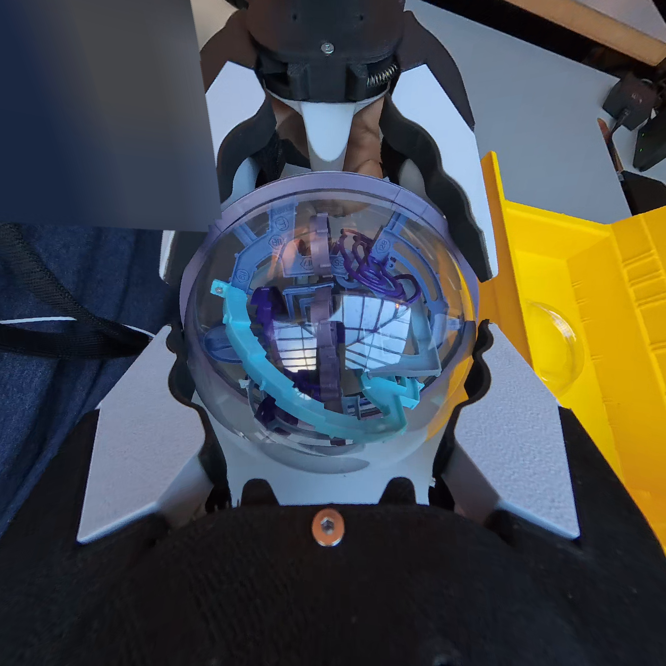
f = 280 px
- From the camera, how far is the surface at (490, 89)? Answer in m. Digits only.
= 0.440
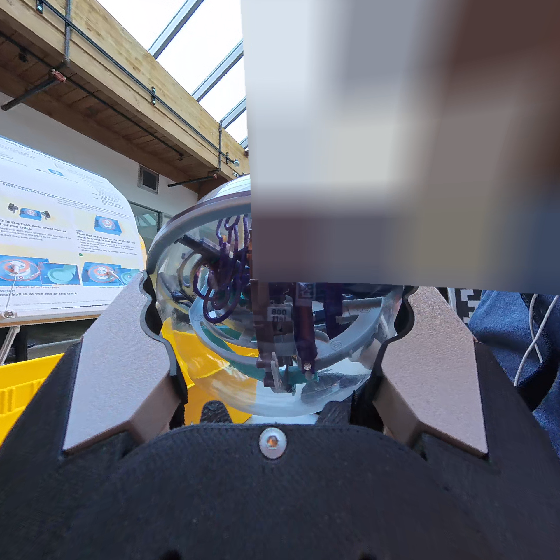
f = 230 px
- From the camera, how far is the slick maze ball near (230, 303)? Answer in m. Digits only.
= 0.116
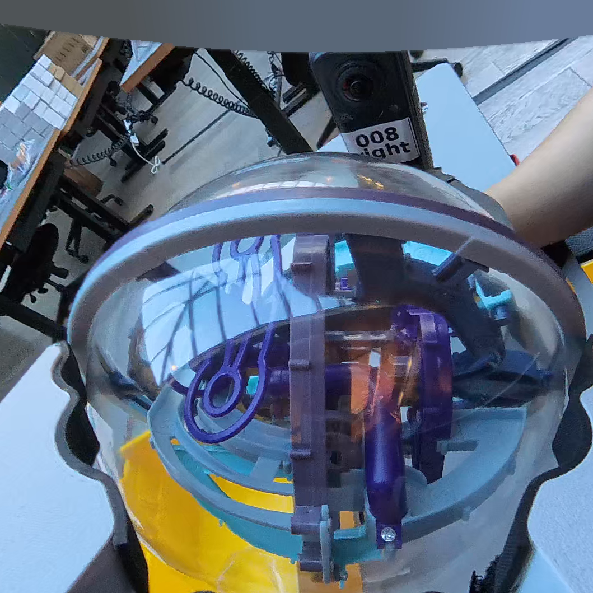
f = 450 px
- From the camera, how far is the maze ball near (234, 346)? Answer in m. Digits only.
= 0.112
